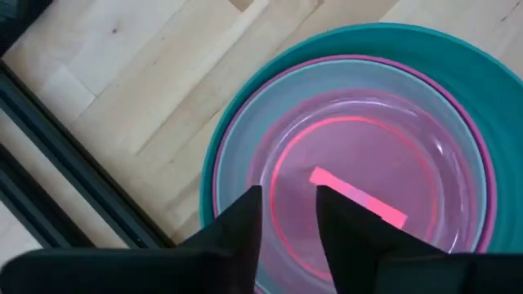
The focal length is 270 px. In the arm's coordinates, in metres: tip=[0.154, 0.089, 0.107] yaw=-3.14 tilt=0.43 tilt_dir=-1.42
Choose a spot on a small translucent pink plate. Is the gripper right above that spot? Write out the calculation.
Small translucent pink plate: pixel (351, 180)
Going straight down, the gripper lands at: (286, 184)
Gap right in the picture: about 0.051 m
Gap up in the picture: about 0.003 m
Picture right, in the arm's axes = (cos(yaw), sin(yaw)) = (cos(-3.14), sin(-3.14)) = (-1.000, -0.002)
Picture up, in the arm's axes = (-sin(yaw), cos(yaw)) = (0.002, -1.000)
Move = gap right * picture right + gap up * picture up = 0.051 * (-1.000, -0.002) + 0.003 * (0.002, -1.000) = (-0.051, -0.003) m
Target = tip + move = (0.154, 0.089) + (-0.051, -0.003) = (0.103, 0.086) m
Distance to move = sqrt((-0.051)^2 + (-0.003)^2) = 0.051 m
Lined up (within 0.02 m)? 0.051 >= 0.02, so no
